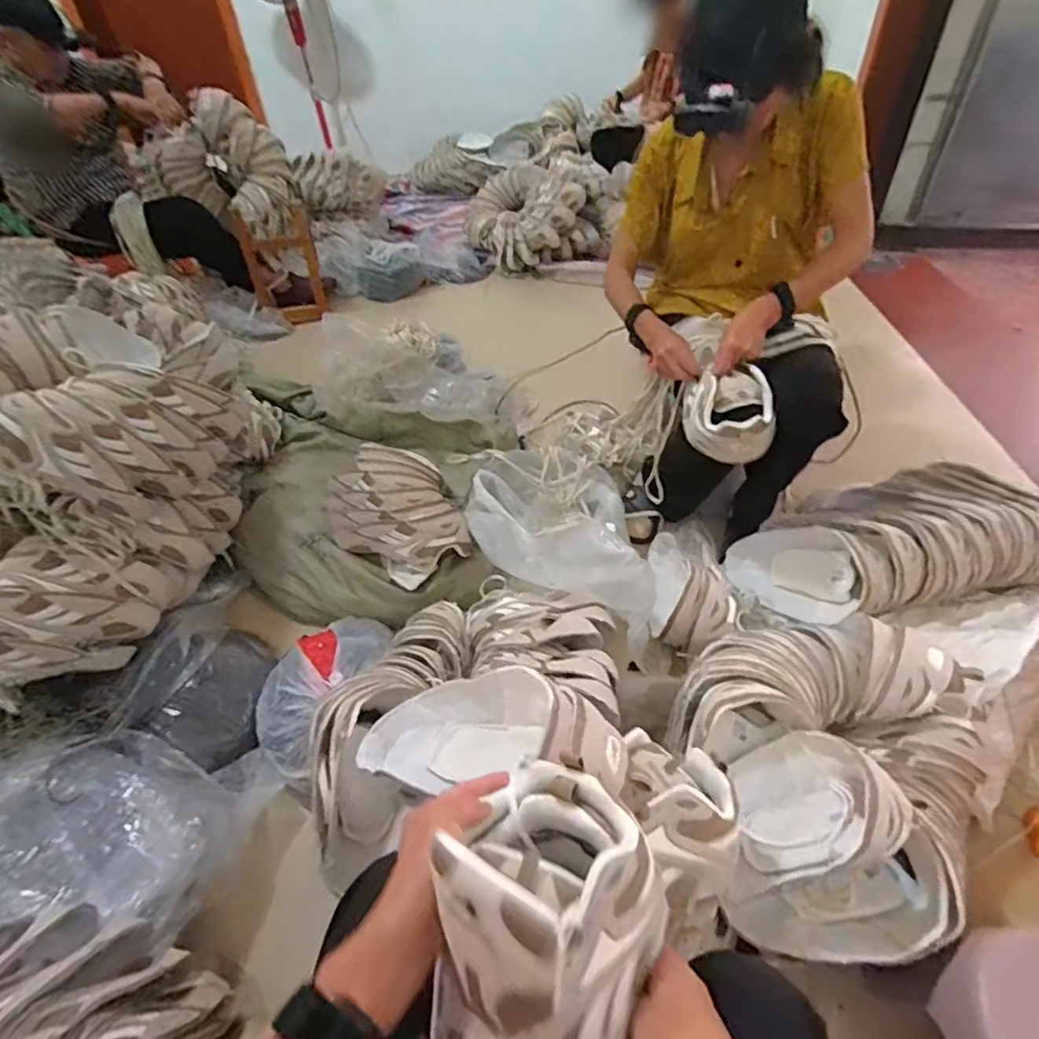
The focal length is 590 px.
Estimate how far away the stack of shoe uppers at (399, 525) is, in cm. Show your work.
Edge pixels: (355, 454), (472, 553)
True size ~ 29.8 cm
Apparent size = sqrt((472 - 355)**2 + (553 - 454)**2) = 153 px
Distance = focal length * true size / apparent size = 590 * 29.8 / 153 = 114.9 cm
